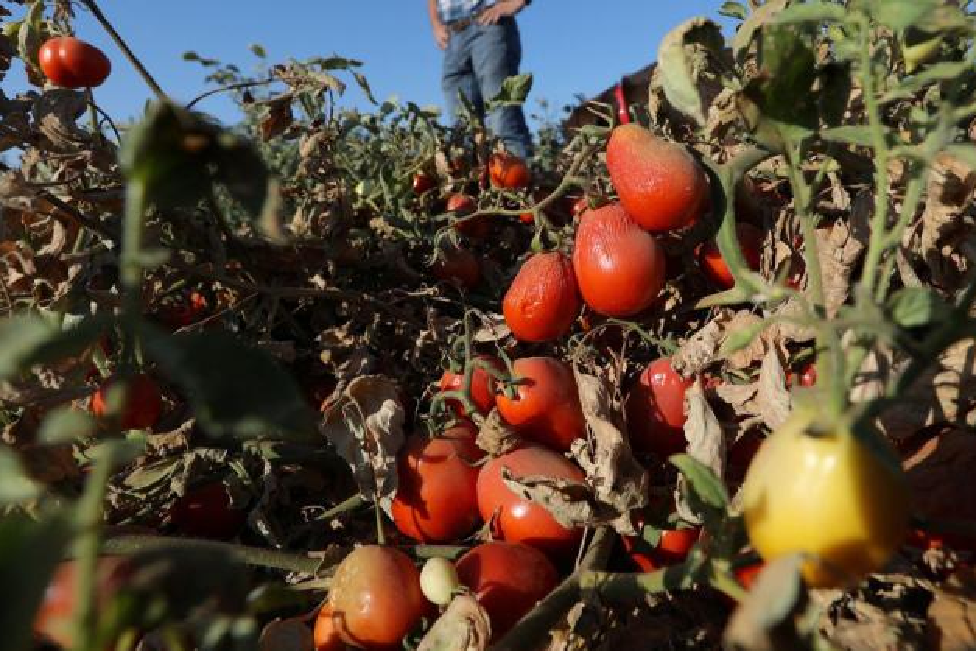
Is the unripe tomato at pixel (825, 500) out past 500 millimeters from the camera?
nope
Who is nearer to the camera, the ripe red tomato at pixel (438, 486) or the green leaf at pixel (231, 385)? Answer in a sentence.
The nearer to the camera, of the ripe red tomato at pixel (438, 486) and the green leaf at pixel (231, 385), is the green leaf.
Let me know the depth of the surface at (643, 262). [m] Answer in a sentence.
The depth of the surface at (643, 262) is 0.520 meters.
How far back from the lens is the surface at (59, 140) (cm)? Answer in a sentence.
Measured from the camera, the surface at (59, 140) is 53.4 centimeters away.
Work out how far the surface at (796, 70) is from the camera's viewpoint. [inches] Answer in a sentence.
The z-distance from the camera to the surface at (796, 70) is 12.5 inches.
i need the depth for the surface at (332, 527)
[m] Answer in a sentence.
The camera is separated from the surface at (332, 527) by 0.530 meters.
